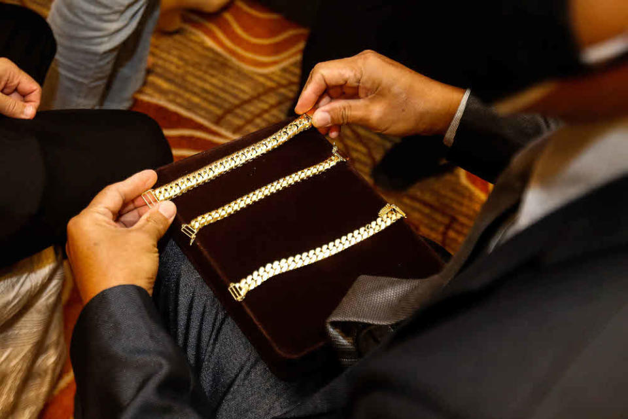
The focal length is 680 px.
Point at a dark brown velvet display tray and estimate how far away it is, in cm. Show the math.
Location: (285, 236)
Edge pixels: (177, 162), (348, 287)
Size in the image = √((348 − 177)² + (287 − 162)²) = 212 px
Actual size ≈ 22.2 cm
Distance = focal length × actual size ÷ size in the image = 680 × 22.2 ÷ 212 = 71.2 cm
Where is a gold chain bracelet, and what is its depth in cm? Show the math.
Location: (315, 253)
Edge pixels: (230, 292), (403, 211)
Size in the image = √((403 − 230)² + (292 − 211)²) = 191 px
Actual size ≈ 19.7 cm
Distance = focal length × actual size ÷ size in the image = 680 × 19.7 ÷ 191 = 70.1 cm
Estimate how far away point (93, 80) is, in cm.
104.7
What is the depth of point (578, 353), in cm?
46.9
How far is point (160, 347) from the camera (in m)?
0.65
